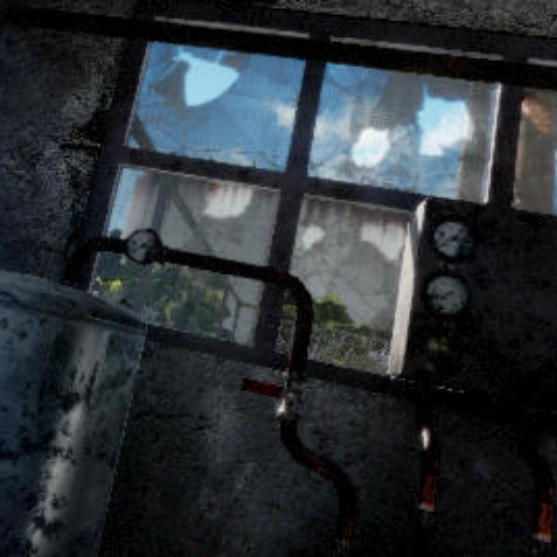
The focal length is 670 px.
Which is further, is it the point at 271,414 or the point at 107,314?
the point at 271,414

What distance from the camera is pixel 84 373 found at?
3195 millimetres

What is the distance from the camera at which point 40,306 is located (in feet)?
9.96

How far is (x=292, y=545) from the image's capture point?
4.24 meters

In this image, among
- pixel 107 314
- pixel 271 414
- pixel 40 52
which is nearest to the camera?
pixel 107 314

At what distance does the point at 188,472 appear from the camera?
4282 millimetres

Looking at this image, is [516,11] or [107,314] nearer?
[107,314]

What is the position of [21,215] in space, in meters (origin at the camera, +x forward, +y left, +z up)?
(4.48, 1.84, 0.45)

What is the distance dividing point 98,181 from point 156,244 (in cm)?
96

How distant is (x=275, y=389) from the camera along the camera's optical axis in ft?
12.7

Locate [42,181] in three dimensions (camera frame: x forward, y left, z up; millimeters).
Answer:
(4514, 1704, 692)

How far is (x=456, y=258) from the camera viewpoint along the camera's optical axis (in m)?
4.04

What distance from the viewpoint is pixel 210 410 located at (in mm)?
4331

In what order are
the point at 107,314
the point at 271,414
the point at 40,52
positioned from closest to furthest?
the point at 107,314 < the point at 271,414 < the point at 40,52

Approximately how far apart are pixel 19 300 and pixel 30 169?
1.86 meters

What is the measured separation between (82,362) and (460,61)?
269 centimetres

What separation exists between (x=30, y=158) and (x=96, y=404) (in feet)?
7.01

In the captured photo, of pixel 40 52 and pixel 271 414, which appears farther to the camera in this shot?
pixel 40 52

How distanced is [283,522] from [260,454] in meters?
0.40

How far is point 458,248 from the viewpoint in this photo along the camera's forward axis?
13.3 ft

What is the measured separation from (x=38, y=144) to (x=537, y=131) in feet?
244

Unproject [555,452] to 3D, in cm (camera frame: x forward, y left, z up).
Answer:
(433, -152, -95)

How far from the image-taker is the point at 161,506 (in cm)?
425
